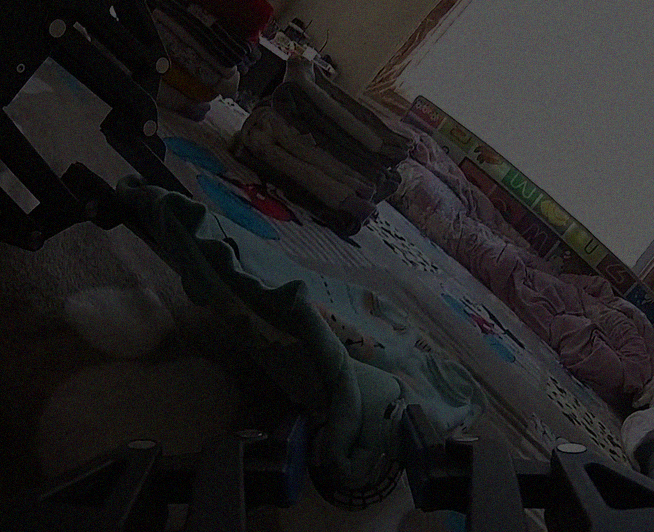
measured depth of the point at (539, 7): 1.89 meters
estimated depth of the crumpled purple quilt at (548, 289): 1.55 meters
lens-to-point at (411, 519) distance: 0.26 meters
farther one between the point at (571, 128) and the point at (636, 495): the point at (571, 128)
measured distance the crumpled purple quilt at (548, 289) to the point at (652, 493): 1.65 meters
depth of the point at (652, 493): 0.06 meters
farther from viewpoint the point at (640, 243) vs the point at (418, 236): the point at (640, 243)
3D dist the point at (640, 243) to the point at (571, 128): 0.57 meters
